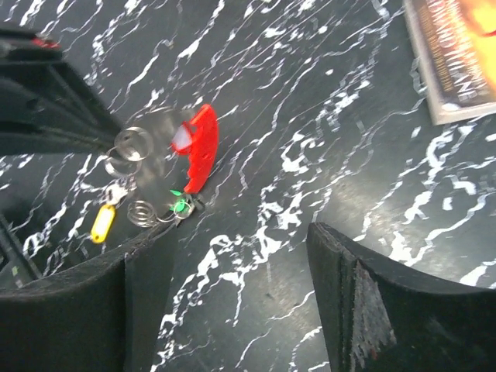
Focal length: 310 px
<question>Which lateral side of the fingertips, as seen in the photo, is the book on?</question>
<answer>Right.</answer>
<question>Are the robot's fingers to the right of the yellow key? Write 1 for yes and 0 for no.</question>
<answer>1</answer>
<question>The book stays where it is. Does the yellow key need to move up or down in the image to get there?</question>
<answer>Up.</answer>
